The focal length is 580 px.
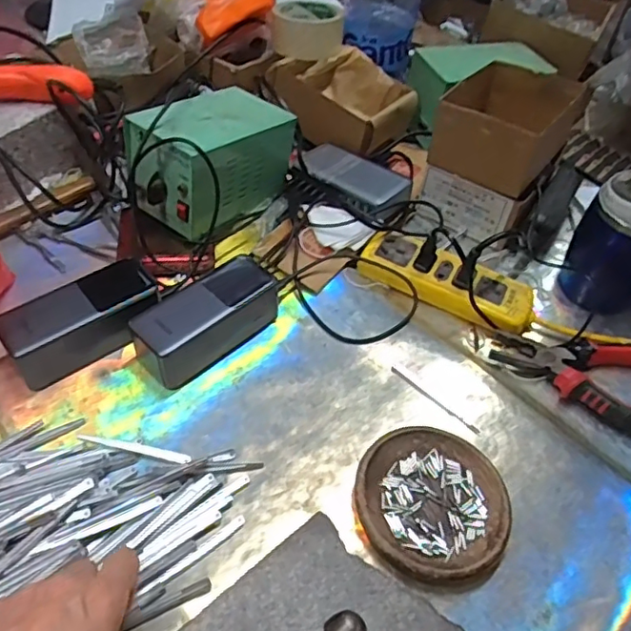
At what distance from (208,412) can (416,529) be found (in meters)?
0.190

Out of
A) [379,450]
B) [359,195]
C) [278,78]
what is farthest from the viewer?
[278,78]

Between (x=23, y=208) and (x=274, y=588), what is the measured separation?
0.460m

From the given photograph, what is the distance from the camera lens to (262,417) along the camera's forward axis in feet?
1.595

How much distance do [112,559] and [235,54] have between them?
680mm

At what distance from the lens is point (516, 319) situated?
21.99 inches

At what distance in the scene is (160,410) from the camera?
1.599ft

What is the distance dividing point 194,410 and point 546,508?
11.41 inches

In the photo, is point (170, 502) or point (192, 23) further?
point (192, 23)

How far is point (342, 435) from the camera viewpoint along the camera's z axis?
0.486 m

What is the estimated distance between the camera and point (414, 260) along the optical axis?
0.588 meters

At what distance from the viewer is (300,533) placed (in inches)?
14.81

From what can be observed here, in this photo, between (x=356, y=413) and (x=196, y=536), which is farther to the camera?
(x=356, y=413)

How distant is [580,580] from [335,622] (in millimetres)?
246

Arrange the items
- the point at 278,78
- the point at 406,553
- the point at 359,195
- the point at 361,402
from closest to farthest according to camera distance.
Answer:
the point at 406,553
the point at 361,402
the point at 359,195
the point at 278,78

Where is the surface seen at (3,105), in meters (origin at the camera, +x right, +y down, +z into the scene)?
(-0.330, -0.222, 0.616)

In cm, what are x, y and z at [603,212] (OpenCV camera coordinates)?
(26.8, -9.6, 54.1)

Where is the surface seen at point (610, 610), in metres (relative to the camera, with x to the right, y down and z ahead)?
(0.206, 0.206, 0.407)

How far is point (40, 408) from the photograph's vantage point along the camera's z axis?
48.2 cm

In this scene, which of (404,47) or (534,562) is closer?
(534,562)

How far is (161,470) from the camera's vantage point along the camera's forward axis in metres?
0.447

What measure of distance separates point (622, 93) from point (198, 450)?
67.8 cm

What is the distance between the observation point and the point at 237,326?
53.7cm
